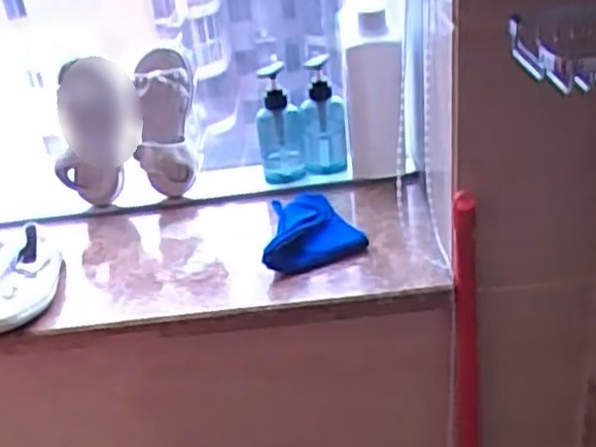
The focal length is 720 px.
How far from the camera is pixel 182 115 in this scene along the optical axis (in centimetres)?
89.8

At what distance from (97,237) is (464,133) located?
0.495 m

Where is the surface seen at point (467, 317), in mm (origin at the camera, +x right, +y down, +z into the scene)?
(193, 107, 825)

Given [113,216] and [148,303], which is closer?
[148,303]

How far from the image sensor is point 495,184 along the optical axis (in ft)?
2.502

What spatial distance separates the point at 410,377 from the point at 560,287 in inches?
7.74

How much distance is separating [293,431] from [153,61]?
0.477 meters

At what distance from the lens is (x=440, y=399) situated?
0.863 meters

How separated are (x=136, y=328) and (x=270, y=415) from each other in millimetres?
212

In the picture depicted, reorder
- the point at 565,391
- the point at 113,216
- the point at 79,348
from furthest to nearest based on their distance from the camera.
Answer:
the point at 113,216
the point at 565,391
the point at 79,348

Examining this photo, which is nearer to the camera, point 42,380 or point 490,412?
point 42,380

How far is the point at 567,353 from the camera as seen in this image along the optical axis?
830 millimetres

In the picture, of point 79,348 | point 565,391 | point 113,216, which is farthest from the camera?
point 113,216

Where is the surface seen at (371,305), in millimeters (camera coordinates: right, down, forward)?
(78, 87, 767)

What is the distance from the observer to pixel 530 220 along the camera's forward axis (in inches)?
30.74

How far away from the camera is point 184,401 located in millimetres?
844

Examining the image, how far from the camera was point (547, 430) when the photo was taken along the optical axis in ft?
2.842

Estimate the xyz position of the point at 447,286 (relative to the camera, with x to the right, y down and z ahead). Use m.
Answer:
(0.157, 0.067, 0.763)

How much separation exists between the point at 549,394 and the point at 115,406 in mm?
509

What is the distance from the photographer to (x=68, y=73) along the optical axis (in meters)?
0.838

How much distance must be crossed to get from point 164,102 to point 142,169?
91 mm

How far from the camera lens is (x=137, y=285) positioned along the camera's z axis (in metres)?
0.842
